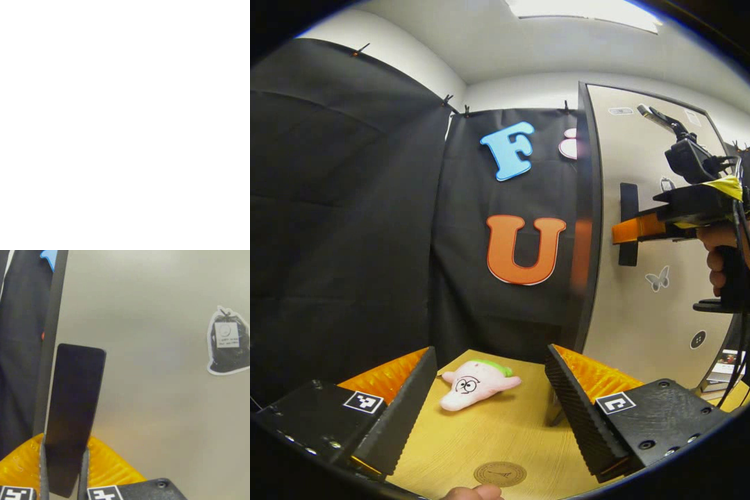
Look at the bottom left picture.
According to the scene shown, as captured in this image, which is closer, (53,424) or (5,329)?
(53,424)

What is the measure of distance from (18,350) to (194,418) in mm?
657

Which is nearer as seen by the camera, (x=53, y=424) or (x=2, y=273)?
(x=53, y=424)

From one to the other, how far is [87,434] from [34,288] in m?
0.683

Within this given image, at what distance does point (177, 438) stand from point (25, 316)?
0.664 metres

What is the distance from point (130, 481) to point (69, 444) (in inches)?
2.00

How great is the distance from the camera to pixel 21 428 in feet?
2.217

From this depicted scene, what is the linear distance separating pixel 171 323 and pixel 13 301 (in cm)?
68.8

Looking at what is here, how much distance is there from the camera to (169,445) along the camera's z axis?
0.553ft

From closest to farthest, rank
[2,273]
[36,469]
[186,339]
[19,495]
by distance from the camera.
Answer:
[19,495], [36,469], [186,339], [2,273]

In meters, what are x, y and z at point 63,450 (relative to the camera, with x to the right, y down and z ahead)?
(-0.037, 0.058, 0.112)

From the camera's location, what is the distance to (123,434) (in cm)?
17.2

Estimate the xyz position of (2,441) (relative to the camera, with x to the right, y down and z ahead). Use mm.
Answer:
(-547, 380, 693)

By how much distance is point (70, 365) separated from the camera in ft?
0.341

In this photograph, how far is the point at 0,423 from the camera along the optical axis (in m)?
0.669

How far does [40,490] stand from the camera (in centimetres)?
6.7

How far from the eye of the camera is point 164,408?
16.6 centimetres

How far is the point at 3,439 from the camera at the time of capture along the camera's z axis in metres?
0.691

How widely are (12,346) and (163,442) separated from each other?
67.1cm

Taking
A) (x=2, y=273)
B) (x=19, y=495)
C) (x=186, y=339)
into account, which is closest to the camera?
(x=19, y=495)

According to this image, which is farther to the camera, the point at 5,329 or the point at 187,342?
the point at 5,329

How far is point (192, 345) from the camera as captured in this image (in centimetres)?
15.8

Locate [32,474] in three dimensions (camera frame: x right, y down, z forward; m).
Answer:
(-0.043, 0.062, 0.078)
